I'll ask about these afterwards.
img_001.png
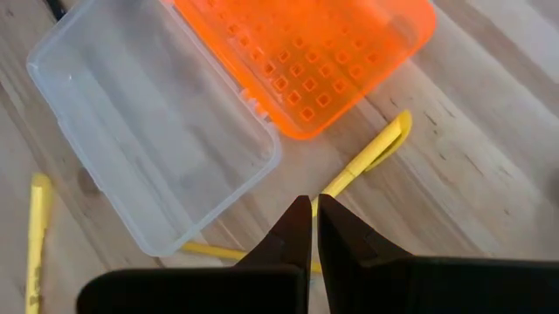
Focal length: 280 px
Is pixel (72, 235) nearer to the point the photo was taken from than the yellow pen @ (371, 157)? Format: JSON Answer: {"estimate": false}
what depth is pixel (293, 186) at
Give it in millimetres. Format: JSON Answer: {"estimate_mm": 230}
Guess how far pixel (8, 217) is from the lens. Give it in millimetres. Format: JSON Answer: {"estimate_mm": 277}
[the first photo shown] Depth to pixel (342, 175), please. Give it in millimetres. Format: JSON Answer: {"estimate_mm": 219}
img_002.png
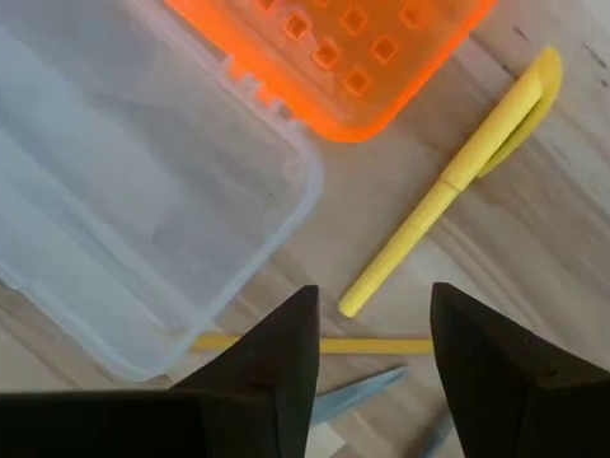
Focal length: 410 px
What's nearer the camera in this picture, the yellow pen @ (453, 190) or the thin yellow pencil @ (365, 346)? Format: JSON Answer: {"estimate": "yellow pen"}
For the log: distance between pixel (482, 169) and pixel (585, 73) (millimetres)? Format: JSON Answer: {"estimate_mm": 54}
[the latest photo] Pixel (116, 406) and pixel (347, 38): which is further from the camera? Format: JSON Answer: {"estimate": "pixel (347, 38)"}
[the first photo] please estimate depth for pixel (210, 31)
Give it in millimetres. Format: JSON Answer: {"estimate_mm": 249}
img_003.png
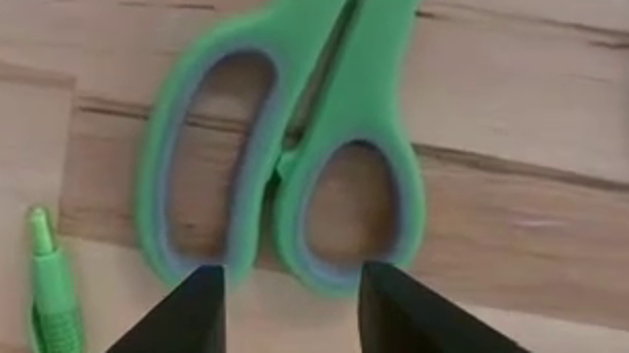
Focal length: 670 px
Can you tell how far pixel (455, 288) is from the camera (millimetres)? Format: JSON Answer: {"estimate_mm": 195}
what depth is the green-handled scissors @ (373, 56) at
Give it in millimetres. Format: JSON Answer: {"estimate_mm": 159}
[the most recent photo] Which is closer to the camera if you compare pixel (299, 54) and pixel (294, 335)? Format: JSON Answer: {"estimate": "pixel (299, 54)"}
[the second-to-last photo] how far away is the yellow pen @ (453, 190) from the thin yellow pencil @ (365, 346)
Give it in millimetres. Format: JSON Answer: {"estimate_mm": 85}
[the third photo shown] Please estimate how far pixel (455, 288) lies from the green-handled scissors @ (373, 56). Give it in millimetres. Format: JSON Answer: {"estimate_mm": 75}
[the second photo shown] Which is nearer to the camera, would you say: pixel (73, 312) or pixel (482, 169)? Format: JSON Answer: {"estimate": "pixel (482, 169)"}
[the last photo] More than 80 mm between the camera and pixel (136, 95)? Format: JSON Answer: {"estimate": true}
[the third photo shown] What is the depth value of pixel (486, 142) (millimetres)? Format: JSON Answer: {"estimate_mm": 180}
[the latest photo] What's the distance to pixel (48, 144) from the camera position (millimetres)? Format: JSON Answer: {"estimate_mm": 162}
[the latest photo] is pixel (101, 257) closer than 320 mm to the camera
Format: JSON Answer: {"estimate": true}
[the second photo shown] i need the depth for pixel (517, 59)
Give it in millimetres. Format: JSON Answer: {"estimate_mm": 160}
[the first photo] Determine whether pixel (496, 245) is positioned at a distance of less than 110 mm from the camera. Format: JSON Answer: {"estimate": false}
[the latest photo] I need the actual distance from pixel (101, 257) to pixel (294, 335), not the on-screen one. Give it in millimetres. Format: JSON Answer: {"estimate_mm": 60}
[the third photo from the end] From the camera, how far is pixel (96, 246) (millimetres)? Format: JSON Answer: {"estimate_mm": 256}
